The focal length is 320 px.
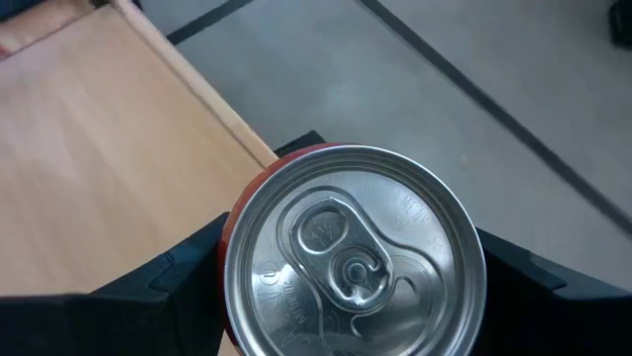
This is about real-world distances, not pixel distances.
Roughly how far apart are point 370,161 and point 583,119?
185.5cm

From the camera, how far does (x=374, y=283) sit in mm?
61

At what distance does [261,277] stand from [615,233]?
5.629ft

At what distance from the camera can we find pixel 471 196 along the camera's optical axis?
1.277 meters

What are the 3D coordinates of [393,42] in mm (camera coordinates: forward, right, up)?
(1548, 387, 644)

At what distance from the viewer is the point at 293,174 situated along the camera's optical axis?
0.066 m

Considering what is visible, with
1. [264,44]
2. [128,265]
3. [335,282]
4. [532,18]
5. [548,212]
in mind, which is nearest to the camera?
[335,282]

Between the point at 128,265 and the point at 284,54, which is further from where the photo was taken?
the point at 284,54

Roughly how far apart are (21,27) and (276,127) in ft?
3.504

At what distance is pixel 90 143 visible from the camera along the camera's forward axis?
0.234m

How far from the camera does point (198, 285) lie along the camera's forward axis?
0.234 feet

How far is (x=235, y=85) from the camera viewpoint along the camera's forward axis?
139.6 cm

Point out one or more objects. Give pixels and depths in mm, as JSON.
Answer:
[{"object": "shelf plank", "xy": [89, 148], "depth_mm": 233}]

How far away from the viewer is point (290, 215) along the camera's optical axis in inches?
2.53

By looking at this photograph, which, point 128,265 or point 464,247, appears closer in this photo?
point 464,247

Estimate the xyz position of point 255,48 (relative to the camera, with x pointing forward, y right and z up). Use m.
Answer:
(1.481, -0.271, 0.584)

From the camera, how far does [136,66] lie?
0.850 feet
